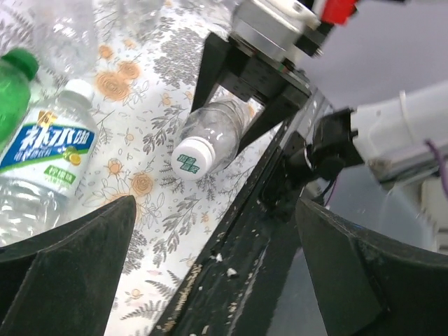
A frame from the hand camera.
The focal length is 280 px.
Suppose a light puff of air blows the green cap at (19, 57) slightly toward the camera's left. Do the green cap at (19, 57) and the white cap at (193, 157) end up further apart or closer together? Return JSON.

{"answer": "further apart"}

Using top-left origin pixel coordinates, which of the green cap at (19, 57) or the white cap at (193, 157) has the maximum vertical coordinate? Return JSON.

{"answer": "the white cap"}

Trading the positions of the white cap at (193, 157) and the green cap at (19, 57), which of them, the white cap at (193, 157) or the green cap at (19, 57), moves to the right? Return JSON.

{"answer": "the green cap"}

